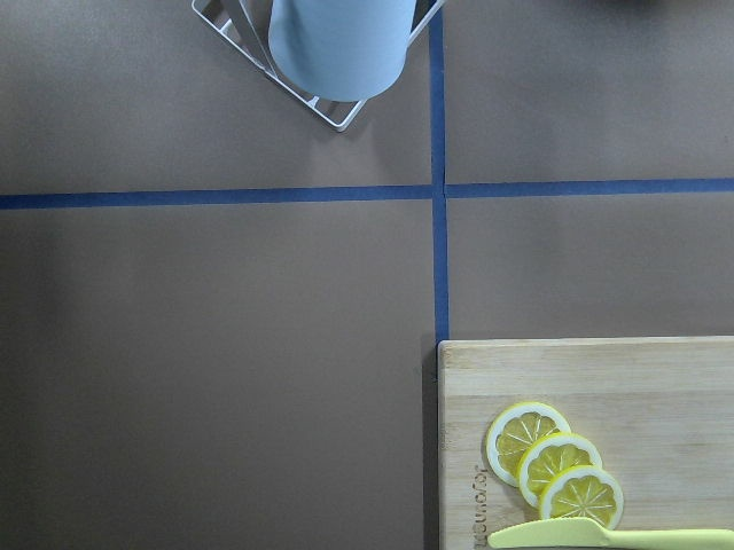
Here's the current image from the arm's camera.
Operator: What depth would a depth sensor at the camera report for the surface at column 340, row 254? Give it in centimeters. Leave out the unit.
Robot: 38
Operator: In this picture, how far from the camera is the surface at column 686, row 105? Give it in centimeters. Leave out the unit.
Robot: 38
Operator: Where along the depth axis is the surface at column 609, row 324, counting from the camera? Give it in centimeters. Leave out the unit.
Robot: 38
